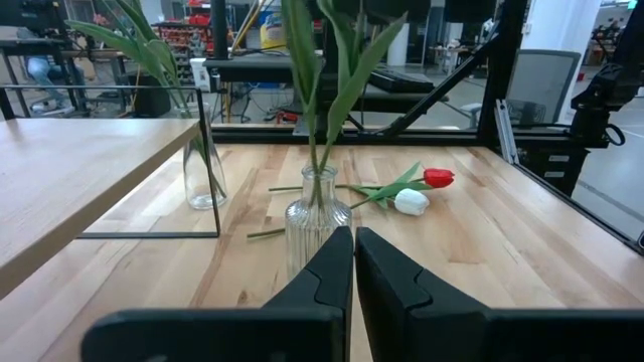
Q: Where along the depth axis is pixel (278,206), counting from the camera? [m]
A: 0.454 metres
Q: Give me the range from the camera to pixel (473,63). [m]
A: 0.643 metres
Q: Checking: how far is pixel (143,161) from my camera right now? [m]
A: 0.227 metres
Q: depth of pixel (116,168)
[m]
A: 0.216 metres
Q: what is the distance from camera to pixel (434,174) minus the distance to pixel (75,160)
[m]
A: 0.246 metres
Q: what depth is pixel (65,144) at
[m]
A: 0.256 metres
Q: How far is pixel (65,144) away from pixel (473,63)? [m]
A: 0.666 metres
